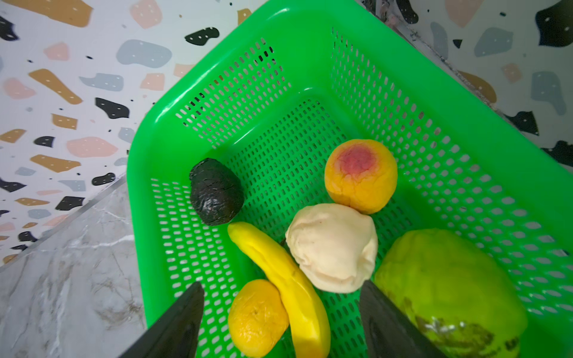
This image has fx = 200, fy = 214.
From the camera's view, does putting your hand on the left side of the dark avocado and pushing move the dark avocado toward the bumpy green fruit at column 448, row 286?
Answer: yes
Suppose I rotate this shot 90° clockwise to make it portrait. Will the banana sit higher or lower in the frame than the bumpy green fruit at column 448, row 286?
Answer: higher
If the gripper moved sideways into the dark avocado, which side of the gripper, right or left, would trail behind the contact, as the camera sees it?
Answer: right
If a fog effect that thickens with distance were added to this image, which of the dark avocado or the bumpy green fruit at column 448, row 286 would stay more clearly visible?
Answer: the bumpy green fruit
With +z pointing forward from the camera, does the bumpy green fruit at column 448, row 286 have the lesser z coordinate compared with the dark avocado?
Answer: yes
